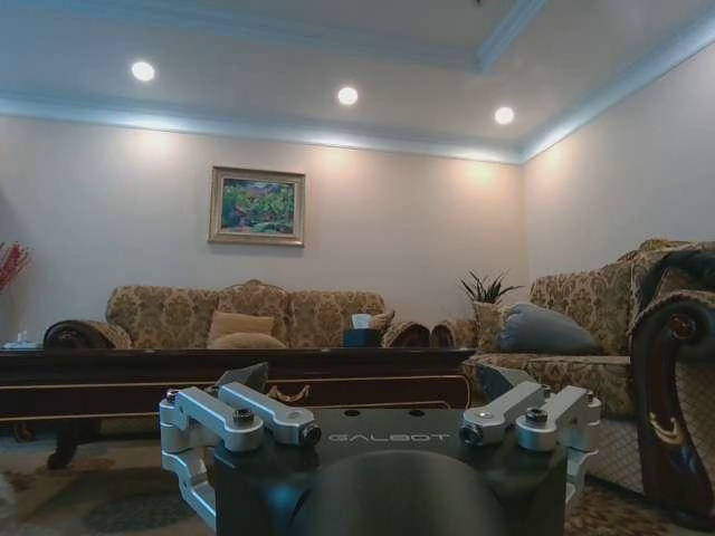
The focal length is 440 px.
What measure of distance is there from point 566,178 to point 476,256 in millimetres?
1034

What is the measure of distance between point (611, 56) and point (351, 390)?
10.289 feet

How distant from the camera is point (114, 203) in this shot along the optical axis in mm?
3478

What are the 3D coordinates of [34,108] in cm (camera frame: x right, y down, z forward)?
(-252.6, -129.7, 345.1)

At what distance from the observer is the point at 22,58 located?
3099 millimetres

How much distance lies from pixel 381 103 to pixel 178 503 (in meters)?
3.287

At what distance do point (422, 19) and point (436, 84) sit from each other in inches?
25.59

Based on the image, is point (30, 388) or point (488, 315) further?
point (488, 315)

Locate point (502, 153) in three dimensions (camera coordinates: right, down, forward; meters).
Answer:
(1.522, -1.198, 4.420)

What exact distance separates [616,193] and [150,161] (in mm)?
3691

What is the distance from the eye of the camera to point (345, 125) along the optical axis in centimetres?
405.0

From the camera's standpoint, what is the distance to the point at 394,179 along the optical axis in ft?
13.467

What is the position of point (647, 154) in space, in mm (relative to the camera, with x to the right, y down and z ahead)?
(2057, -816, 3017)

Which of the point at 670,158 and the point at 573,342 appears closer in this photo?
the point at 573,342

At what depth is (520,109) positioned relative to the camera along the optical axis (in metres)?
3.846

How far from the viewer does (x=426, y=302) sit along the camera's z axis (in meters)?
3.950

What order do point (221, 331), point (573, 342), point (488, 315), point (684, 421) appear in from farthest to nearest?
point (221, 331)
point (488, 315)
point (573, 342)
point (684, 421)

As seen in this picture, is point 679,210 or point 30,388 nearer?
point 30,388

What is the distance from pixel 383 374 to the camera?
61.47 inches

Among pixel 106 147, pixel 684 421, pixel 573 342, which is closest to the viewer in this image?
pixel 684 421

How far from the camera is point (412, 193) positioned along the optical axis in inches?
162.31

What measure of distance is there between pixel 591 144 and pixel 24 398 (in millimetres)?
3971

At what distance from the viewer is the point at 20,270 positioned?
3223 millimetres
